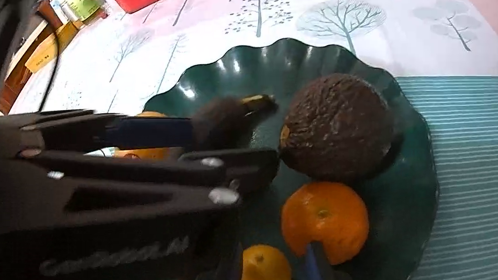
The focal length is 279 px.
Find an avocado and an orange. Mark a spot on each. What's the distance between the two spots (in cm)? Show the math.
Avocado: pixel (336, 131), depth ≈ 12.3 cm
Orange: pixel (325, 221), depth ≈ 12.6 cm
Difference across the image ≈ 4.2 cm
Depth difference = 12.6 − 12.3 = 0.3 cm
Distance = √(difference across the image² + depth difference²) = √(4.2² + 0.3²) = 4.2 cm
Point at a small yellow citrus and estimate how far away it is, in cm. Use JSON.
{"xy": [265, 275], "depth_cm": 12.0}
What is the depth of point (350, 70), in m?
0.19
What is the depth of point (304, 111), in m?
0.13
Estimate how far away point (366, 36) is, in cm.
23.2
